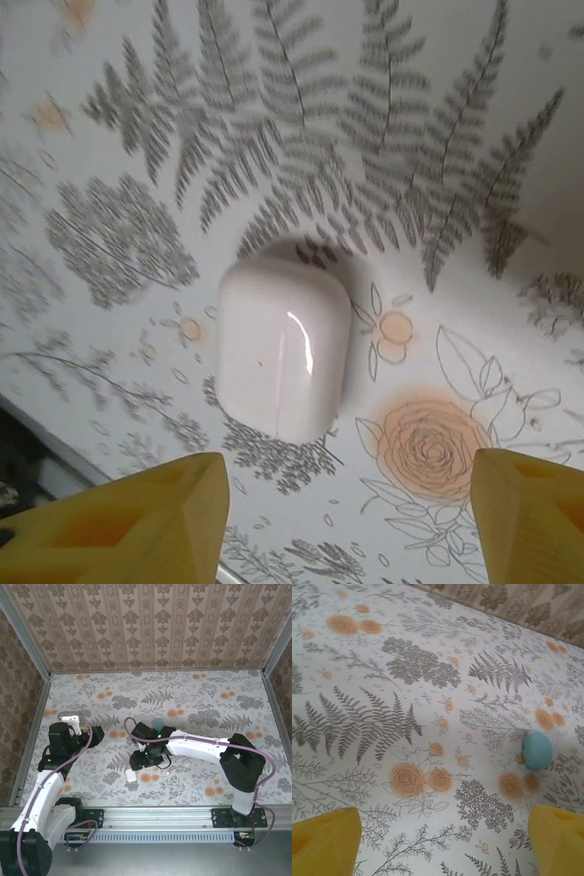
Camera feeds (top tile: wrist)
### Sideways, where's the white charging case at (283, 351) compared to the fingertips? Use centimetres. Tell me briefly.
1.9 cm to the left to line up with the white charging case at (283, 351).

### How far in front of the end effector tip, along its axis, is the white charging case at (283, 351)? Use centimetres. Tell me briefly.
5.3 cm.

